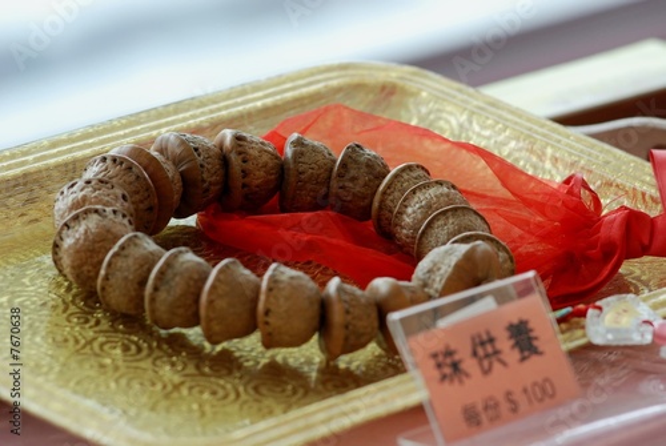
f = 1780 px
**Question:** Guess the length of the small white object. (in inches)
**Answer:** 0.6 in

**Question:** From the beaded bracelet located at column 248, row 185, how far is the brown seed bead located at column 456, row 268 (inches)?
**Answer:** 2.7 in

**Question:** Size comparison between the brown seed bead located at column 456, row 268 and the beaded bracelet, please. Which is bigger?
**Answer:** the beaded bracelet

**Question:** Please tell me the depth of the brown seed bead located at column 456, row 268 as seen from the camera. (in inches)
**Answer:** 13.6 in

